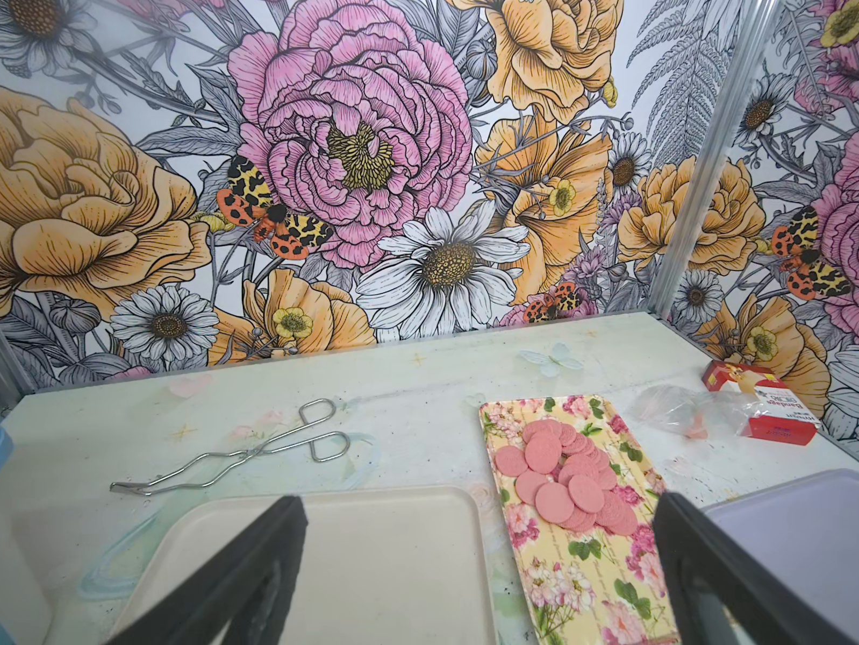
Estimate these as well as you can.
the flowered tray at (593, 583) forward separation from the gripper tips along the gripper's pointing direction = 0.14 m
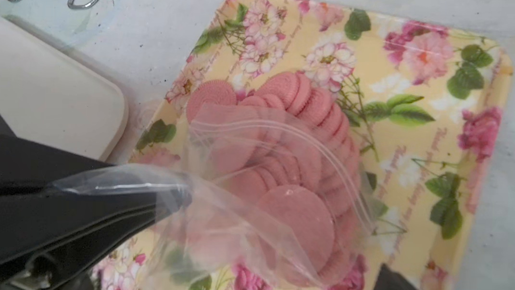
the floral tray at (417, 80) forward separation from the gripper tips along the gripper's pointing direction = 0.14 m
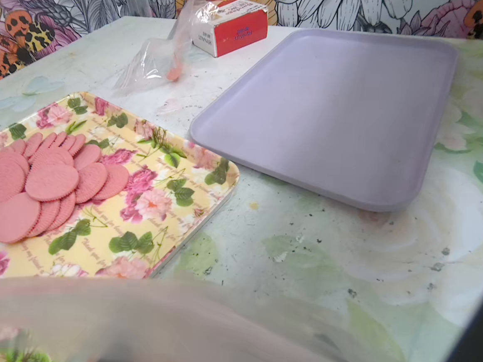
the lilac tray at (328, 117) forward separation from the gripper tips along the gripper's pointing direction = 0.24 m
